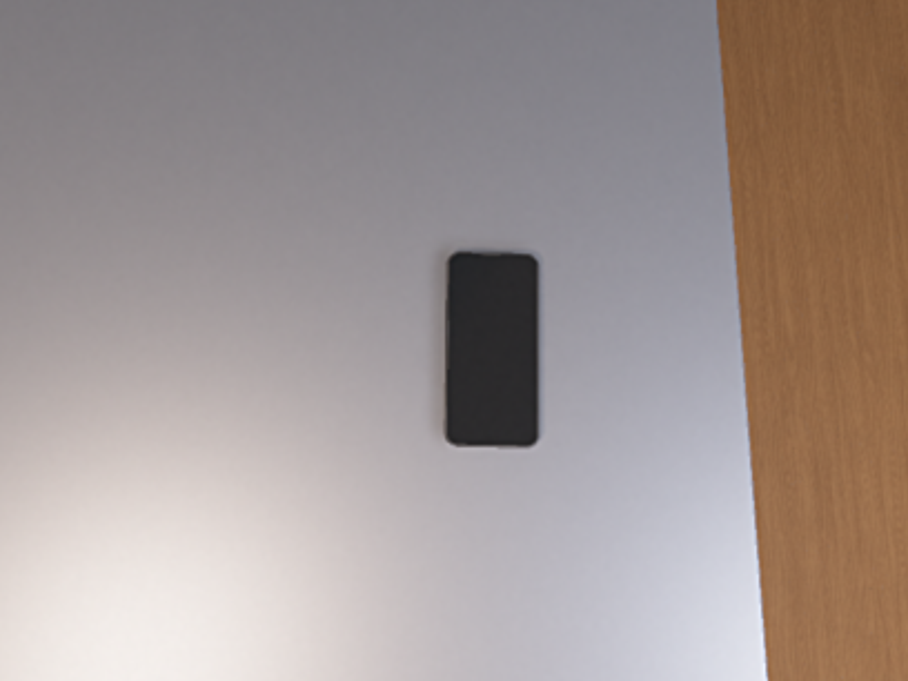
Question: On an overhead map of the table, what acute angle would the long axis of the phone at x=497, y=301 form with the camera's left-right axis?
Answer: around 89°

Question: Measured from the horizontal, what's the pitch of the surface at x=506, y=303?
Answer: around 0°

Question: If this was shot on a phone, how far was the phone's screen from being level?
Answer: around 8°

